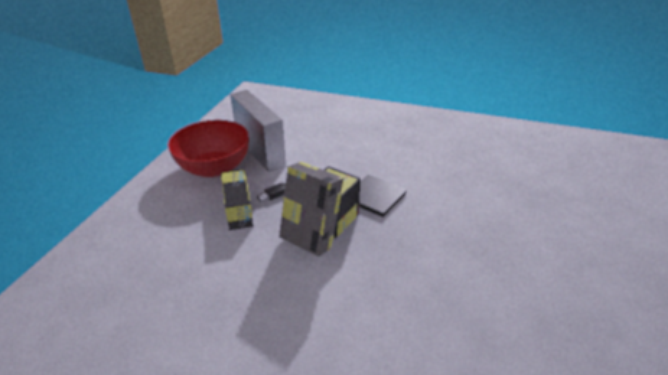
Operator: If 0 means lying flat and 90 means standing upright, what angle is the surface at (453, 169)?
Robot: Roughly 0 degrees
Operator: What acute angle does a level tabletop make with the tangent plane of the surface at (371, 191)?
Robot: Roughly 0 degrees
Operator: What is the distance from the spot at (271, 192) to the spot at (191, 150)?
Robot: Roughly 6 in
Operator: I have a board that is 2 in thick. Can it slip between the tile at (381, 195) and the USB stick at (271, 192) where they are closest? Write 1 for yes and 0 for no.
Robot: 1
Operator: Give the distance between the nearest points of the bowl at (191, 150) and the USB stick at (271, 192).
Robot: Roughly 2 in
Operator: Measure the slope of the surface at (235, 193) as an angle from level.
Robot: Roughly 0 degrees
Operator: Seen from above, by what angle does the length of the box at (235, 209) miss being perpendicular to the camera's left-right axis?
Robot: Roughly 14 degrees
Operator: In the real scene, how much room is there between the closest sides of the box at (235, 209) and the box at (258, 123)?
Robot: Roughly 2 in
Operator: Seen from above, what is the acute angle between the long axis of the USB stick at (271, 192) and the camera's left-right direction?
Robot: Roughly 37 degrees
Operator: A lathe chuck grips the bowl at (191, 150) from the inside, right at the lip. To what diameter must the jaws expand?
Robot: Roughly 4 in
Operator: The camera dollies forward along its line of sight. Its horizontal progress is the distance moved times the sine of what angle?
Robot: Roughly 53 degrees
